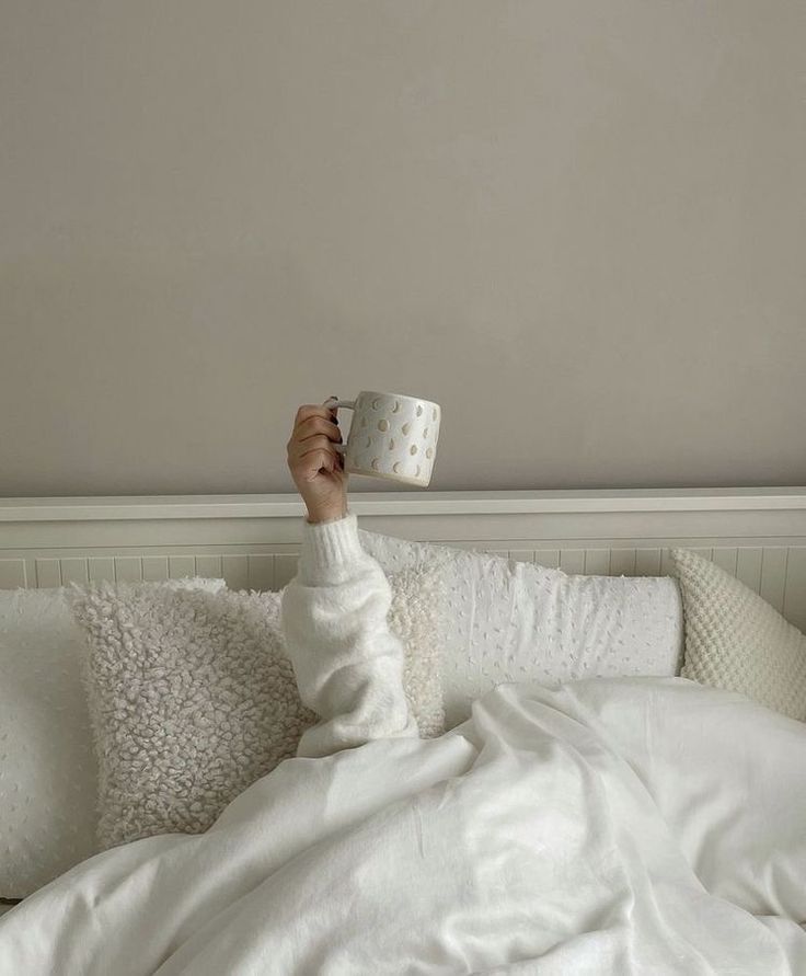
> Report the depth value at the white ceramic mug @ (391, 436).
approx. 5 feet
